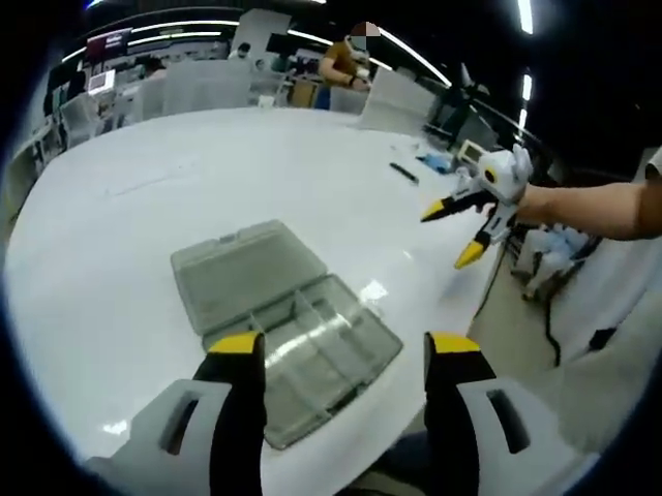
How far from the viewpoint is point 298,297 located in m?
0.214

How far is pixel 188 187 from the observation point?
0.343m

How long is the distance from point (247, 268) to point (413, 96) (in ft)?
4.675

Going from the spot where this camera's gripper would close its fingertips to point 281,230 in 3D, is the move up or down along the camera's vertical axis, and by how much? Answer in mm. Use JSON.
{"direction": "up", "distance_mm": 63}

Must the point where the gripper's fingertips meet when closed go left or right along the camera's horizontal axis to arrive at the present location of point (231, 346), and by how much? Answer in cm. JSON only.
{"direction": "left", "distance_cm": 4.9}

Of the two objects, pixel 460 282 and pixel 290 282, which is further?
pixel 460 282

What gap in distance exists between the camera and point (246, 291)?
22.8 centimetres

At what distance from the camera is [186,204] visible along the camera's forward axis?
31.3 cm

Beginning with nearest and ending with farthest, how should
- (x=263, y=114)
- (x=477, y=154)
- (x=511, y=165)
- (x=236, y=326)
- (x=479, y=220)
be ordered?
(x=236, y=326), (x=511, y=165), (x=479, y=220), (x=263, y=114), (x=477, y=154)

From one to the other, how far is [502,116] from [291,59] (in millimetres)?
4583

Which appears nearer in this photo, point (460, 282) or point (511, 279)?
point (460, 282)

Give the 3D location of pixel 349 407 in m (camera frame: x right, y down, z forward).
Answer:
(0.009, 0.174, 0.179)

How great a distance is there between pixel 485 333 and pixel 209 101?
91.52 inches

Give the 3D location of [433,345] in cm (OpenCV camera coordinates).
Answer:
(4.3, 4.8, 8.6)

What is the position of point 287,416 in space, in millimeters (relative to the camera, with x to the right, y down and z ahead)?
(-52, 170, 156)

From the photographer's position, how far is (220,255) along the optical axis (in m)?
0.252

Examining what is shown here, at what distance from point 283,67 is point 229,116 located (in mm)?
3509

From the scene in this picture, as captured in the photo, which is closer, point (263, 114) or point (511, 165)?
point (511, 165)

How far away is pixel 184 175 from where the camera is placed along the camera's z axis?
0.366m

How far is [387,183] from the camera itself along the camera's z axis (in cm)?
58.7

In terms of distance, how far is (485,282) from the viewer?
15.74 inches

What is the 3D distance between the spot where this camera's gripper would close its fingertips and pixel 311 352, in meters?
0.120

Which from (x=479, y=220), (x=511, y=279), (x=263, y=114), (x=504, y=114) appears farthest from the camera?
(x=504, y=114)

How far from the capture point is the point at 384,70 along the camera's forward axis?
2.783 ft

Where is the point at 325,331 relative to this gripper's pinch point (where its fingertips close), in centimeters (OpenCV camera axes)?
(-1.5, 5.5, 11.6)

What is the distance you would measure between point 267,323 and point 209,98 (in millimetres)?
1106

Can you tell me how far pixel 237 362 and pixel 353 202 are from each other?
41.5cm
